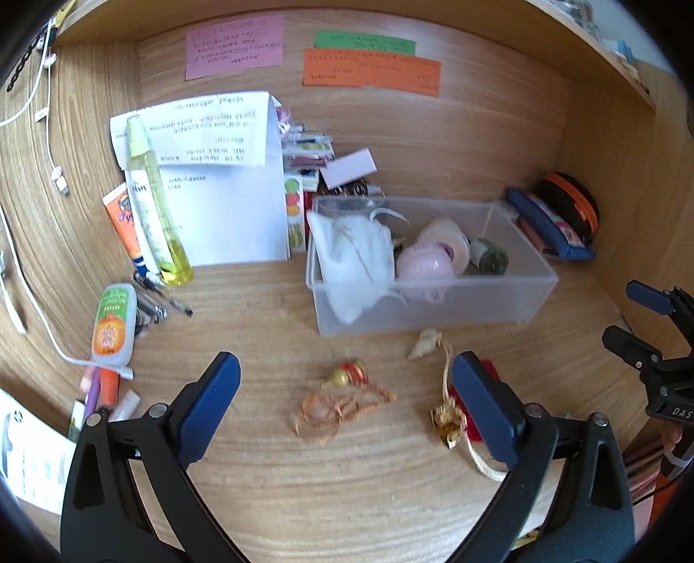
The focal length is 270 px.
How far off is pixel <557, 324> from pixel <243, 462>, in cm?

Approximately 38.4cm.

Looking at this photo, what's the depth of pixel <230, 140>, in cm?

Roughly 19.9cm from the viewpoint.

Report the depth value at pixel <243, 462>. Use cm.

It's roughly 15.9cm from the lens.

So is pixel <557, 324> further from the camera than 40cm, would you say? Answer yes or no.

No

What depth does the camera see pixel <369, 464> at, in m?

The camera is 0.166m from pixel <369, 464>.

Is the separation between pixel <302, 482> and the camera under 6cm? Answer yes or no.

No

